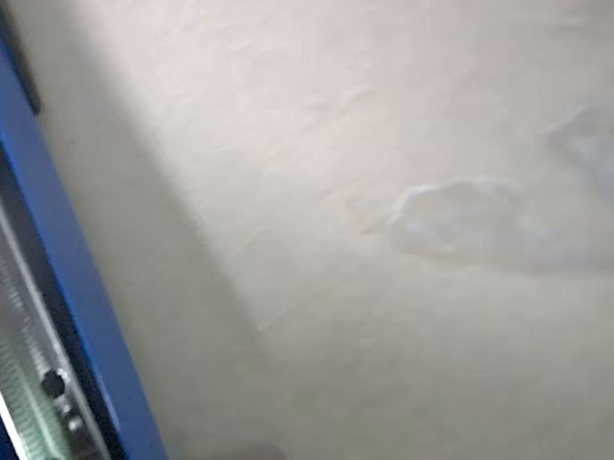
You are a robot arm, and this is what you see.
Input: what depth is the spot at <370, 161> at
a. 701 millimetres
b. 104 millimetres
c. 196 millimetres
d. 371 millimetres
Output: b. 104 millimetres
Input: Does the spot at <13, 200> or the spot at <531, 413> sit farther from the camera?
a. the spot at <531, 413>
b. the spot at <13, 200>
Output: a. the spot at <531, 413>
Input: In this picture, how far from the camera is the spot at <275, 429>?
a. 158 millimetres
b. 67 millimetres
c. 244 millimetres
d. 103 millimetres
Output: d. 103 millimetres
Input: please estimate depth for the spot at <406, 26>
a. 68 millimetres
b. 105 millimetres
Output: b. 105 millimetres
